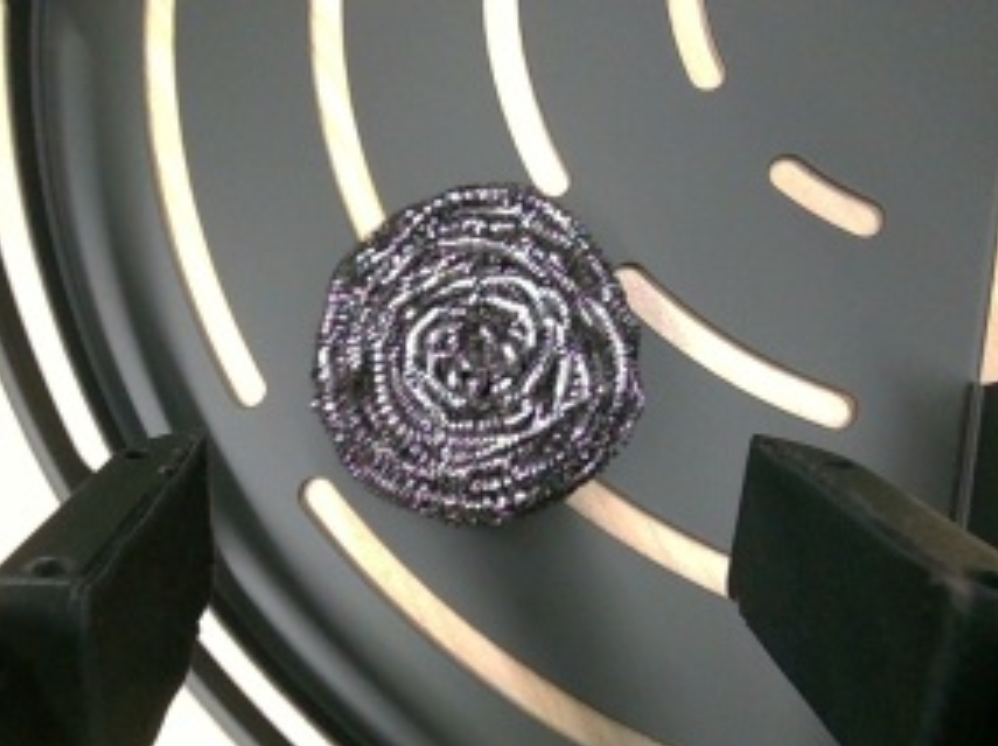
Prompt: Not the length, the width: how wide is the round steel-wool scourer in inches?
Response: approx. 2.1 inches

